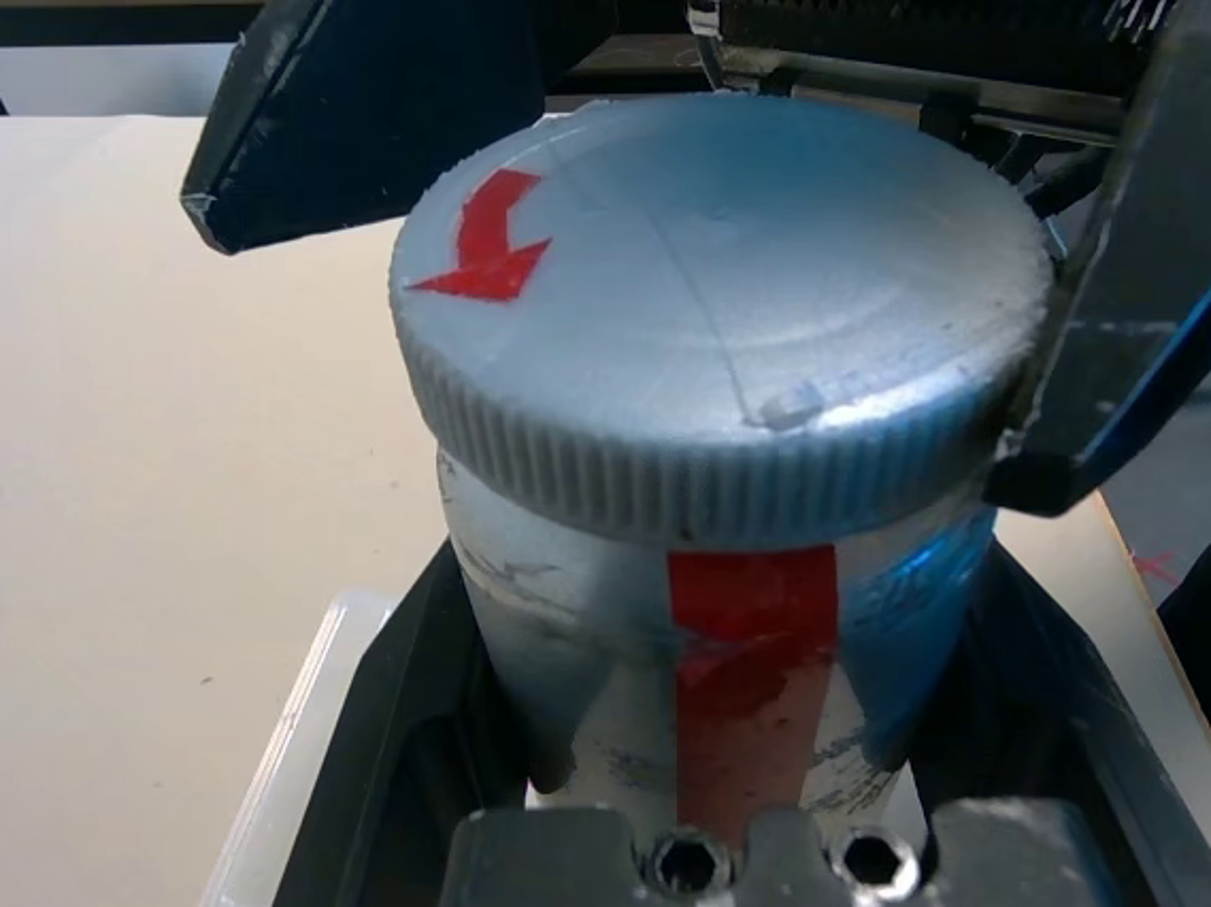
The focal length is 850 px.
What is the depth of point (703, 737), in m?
0.082
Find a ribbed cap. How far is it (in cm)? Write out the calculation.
Position in the image: (720, 322)
Edge pixels: (391, 295), (1026, 346)
Apparent size = √((1026 − 391)² + (346 − 295)²) = 637 px
Actual size ≈ 5.2 cm
Depth = focal length × actual size / apparent size = 850 × 5.2 / 637 = 6.9 cm
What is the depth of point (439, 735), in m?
0.088
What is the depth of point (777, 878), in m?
0.064
